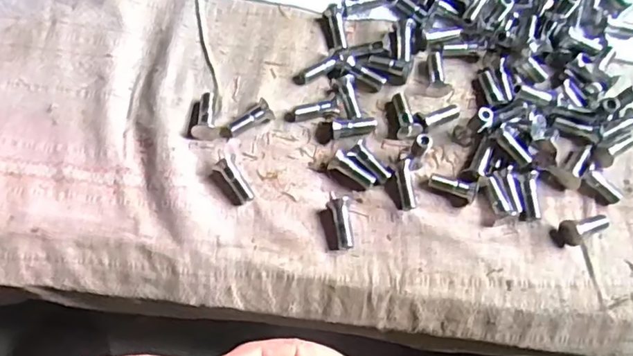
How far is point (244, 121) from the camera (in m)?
0.403
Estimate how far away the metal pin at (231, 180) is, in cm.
39.1
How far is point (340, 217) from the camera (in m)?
0.390
